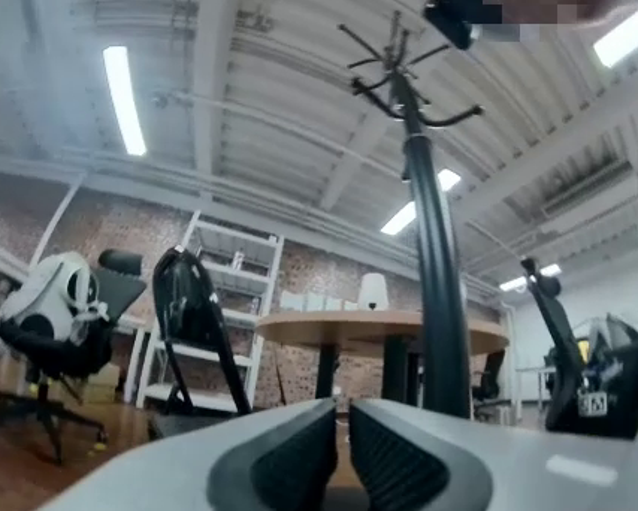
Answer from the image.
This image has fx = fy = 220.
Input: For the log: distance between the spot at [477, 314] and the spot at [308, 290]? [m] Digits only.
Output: 3.56
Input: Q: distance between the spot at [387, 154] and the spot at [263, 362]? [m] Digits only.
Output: 2.64
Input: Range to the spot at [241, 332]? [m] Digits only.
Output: 2.28
